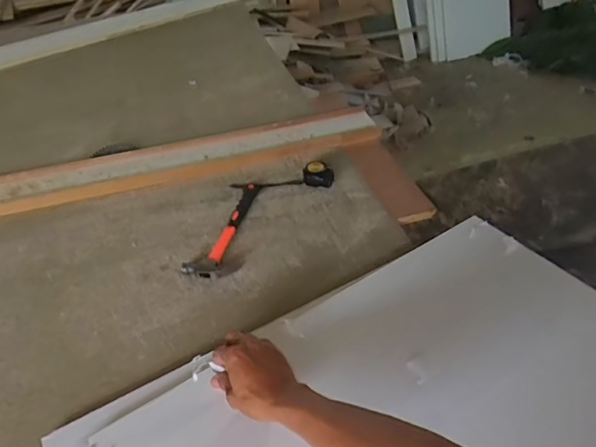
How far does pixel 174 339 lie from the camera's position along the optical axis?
0.751m

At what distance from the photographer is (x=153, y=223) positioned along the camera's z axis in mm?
957

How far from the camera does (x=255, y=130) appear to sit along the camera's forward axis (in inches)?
46.02

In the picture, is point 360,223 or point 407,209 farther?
point 407,209

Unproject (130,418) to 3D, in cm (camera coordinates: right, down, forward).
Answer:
(-21.2, 24.7, 61.6)

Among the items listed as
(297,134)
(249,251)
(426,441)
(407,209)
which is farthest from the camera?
(297,134)

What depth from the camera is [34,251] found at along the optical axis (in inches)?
35.88

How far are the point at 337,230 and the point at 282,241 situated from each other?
10.5cm

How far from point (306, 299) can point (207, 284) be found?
6.75 inches

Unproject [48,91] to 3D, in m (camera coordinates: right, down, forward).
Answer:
(-0.711, -0.375, 1.386)

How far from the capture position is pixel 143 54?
61.53 inches

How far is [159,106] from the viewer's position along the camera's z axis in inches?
51.46

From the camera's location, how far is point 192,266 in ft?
2.733

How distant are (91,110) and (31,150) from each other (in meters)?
0.205

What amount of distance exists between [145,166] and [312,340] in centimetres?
59.7

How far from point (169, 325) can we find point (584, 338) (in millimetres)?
620

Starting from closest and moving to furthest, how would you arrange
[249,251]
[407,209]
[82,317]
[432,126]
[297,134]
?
[82,317]
[249,251]
[407,209]
[297,134]
[432,126]

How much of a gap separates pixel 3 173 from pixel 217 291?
0.618 meters

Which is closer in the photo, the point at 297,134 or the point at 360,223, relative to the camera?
the point at 360,223

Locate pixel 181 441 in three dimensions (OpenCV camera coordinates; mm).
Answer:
(-139, 261, 583)

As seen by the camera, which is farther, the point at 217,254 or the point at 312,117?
the point at 312,117

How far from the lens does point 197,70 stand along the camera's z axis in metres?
1.512

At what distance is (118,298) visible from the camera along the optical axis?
822 millimetres
